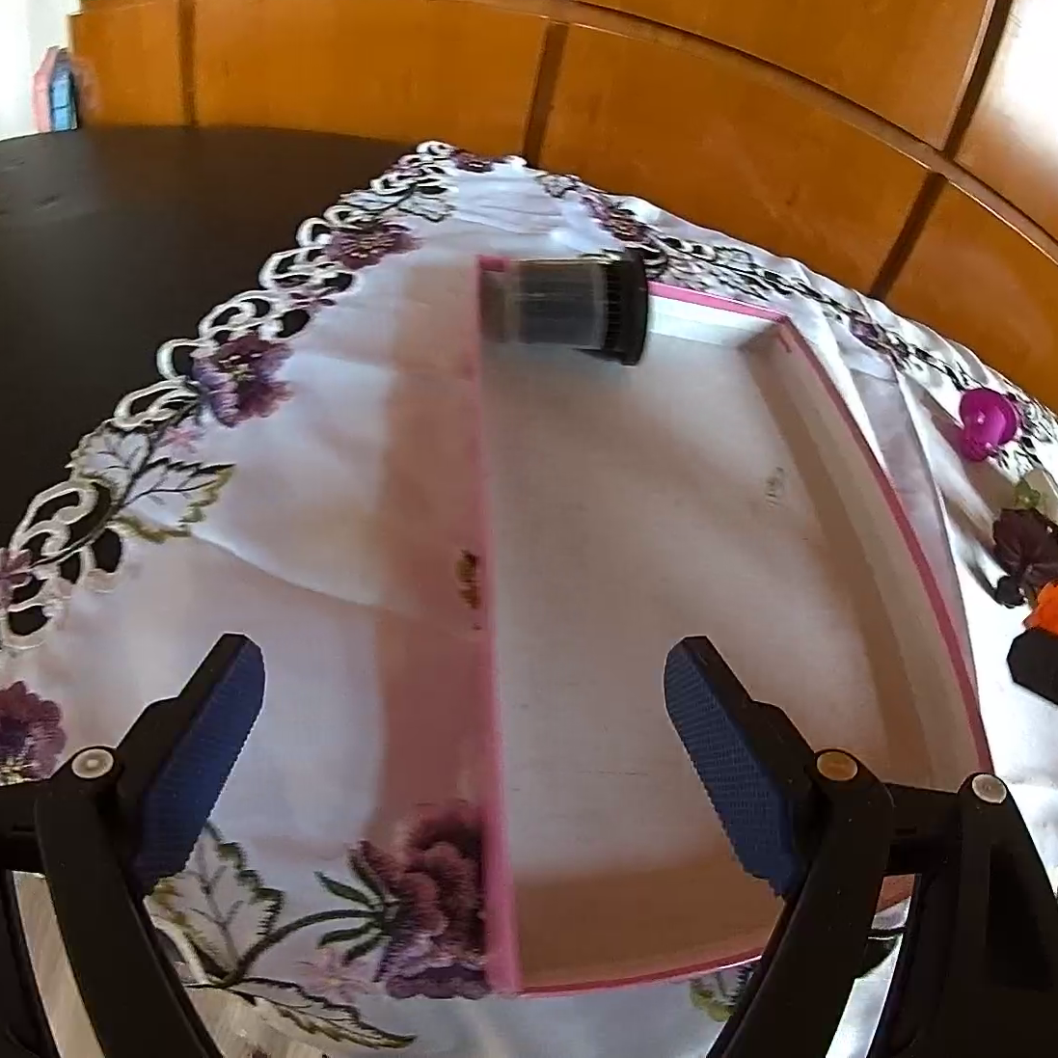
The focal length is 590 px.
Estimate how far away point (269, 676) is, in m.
0.168
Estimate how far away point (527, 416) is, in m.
0.252
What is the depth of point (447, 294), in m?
0.310
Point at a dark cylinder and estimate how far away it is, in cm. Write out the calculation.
Pixel: (563, 307)
Edges: (480, 307), (649, 307)
Span in pixels = 649 - 480 = 169 px
True span ≈ 7.7 cm
Distance from the camera = focal length · true span / span in pixels = 590 · 7.7 / 169 = 26.9 cm
